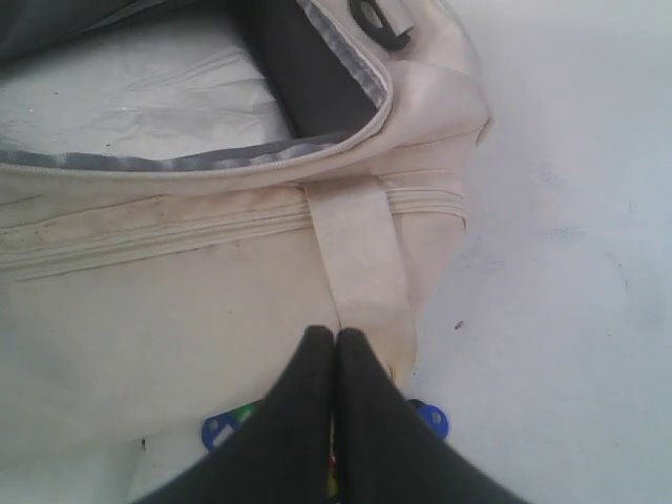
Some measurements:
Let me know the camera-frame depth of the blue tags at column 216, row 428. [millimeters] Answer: 310 millimeters
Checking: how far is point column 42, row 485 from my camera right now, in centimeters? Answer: 29.8 centimeters
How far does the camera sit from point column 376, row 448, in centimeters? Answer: 7.1 centimeters
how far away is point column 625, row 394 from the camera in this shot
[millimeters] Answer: 322 millimeters
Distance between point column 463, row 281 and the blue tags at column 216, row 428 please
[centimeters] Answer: 18.6 centimeters
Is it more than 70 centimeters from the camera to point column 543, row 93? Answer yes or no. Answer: No
